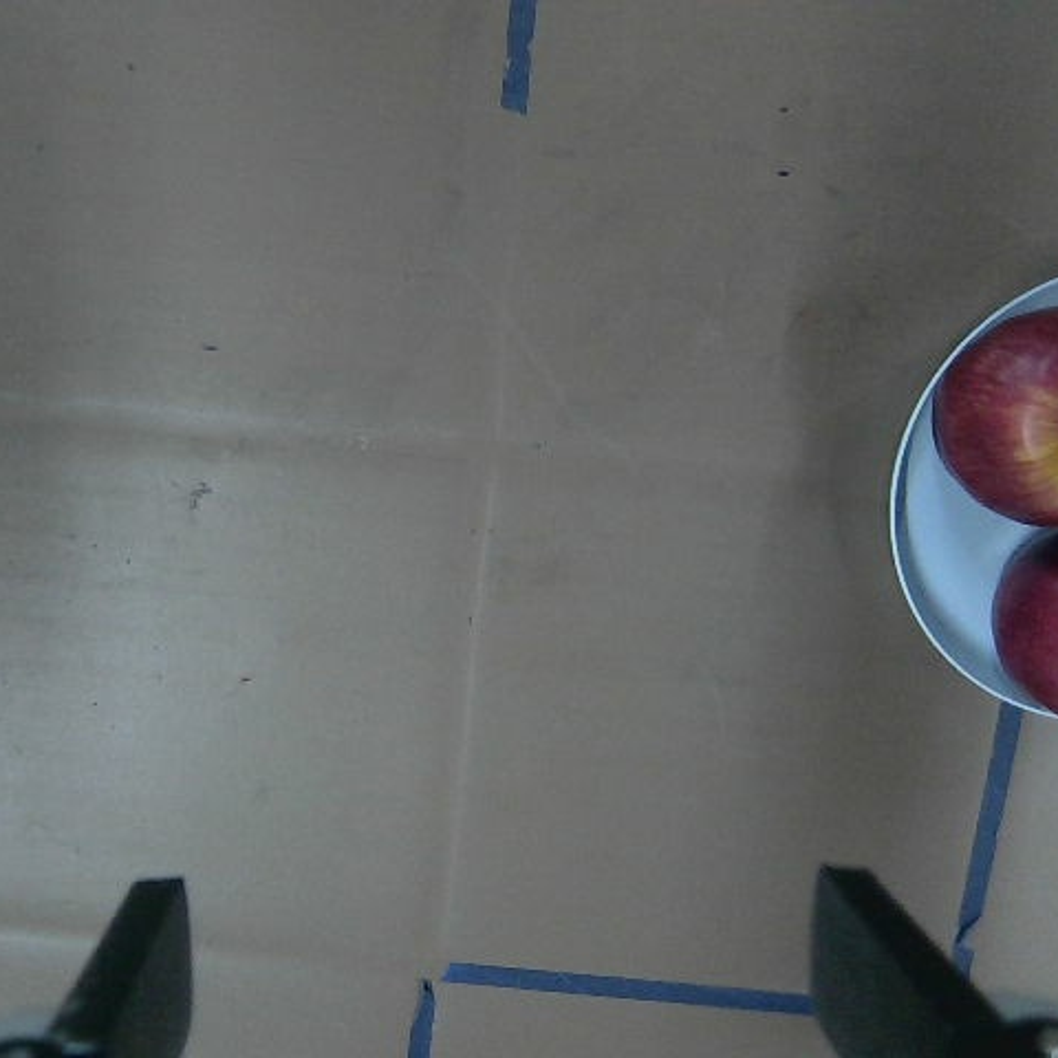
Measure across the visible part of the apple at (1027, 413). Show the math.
Real size ≈ 7.4 cm
Endpoints: (1027, 314), (1027, 523)
Size in pixels = 523 - 314 = 209 px
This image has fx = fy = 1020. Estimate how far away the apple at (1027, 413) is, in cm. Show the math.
Depth = focal length · real size / size in pixels = 1020 · 7.4 / 209 = 36.1 cm
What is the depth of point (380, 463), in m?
0.42
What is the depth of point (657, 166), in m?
0.40
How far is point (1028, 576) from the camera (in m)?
0.39
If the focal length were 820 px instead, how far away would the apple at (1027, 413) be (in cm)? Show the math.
Depth = focal length · real size / size in pixels = 820 · 7.4 / 209 = 29.0 cm
